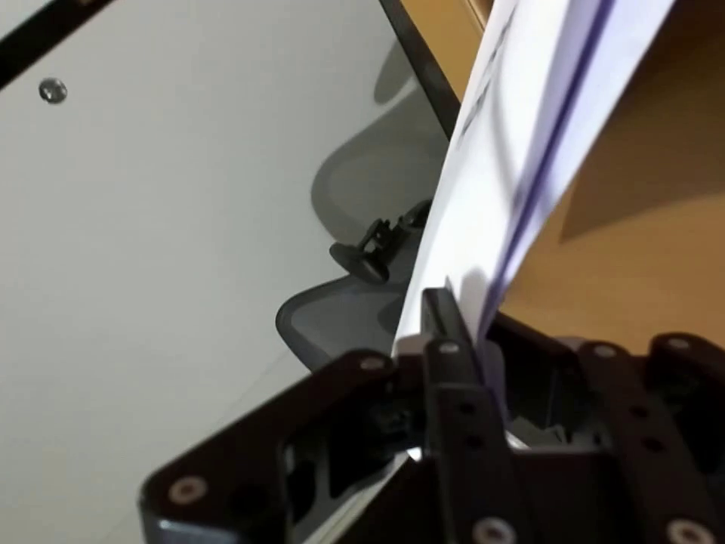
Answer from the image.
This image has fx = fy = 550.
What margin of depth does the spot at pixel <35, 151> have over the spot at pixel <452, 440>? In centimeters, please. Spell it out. One hundred thirty-five centimetres.
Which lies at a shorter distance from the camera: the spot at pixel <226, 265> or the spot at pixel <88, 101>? The spot at pixel <88, 101>.
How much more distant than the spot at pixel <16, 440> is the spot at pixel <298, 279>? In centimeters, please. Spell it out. Thirty-three centimetres.
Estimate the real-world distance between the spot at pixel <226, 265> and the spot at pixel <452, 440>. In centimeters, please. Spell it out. One hundred seventy-two centimetres.
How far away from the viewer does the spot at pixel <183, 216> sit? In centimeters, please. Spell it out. One hundred sixty-five centimetres.
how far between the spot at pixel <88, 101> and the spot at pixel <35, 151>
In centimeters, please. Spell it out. Nineteen centimetres.
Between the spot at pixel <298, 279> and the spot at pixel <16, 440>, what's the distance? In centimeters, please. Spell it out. Ninety-five centimetres.
